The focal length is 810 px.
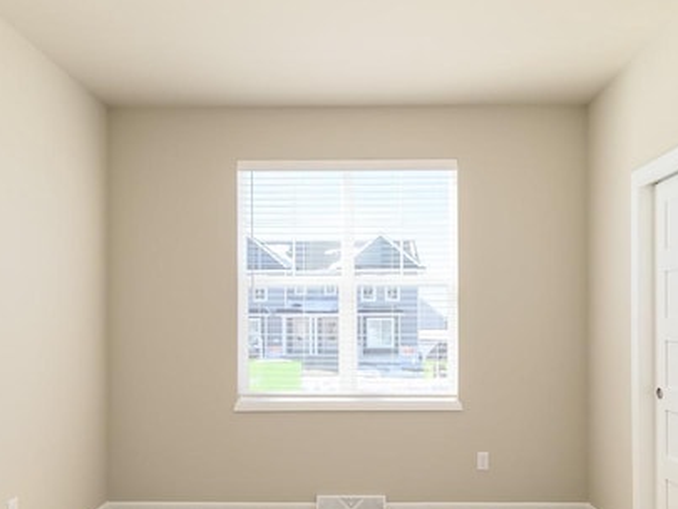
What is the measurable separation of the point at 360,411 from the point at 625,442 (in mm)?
1535

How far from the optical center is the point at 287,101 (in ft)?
16.1

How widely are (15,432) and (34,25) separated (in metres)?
1.84

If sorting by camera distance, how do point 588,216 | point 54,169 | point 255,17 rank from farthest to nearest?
point 588,216 → point 54,169 → point 255,17

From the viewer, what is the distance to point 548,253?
4.99m

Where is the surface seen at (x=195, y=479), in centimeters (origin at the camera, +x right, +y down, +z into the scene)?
(-88, 137, 499)

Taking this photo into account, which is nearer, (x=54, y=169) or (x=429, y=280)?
(x=54, y=169)

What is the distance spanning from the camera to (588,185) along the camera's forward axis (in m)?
4.94

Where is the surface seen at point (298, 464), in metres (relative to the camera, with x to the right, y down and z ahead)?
(-0.24, 1.27, 4.99)

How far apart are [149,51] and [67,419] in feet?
6.56

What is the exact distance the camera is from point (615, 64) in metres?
4.17

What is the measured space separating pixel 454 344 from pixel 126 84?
2509 mm

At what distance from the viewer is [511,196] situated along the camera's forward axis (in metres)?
5.00

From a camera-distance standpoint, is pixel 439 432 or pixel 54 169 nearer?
pixel 54 169

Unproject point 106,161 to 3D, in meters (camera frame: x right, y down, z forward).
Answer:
(-1.45, -0.58, 5.03)

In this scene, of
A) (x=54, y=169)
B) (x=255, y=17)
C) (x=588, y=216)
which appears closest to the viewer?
(x=255, y=17)

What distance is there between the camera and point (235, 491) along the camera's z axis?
16.4ft

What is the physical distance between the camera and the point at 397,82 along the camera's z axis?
4.51 metres

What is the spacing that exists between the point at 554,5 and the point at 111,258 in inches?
121

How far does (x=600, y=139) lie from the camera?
4.70 metres

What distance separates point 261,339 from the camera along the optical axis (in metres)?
5.15

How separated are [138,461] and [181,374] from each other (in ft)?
1.92

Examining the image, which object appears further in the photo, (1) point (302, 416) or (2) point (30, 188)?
(1) point (302, 416)
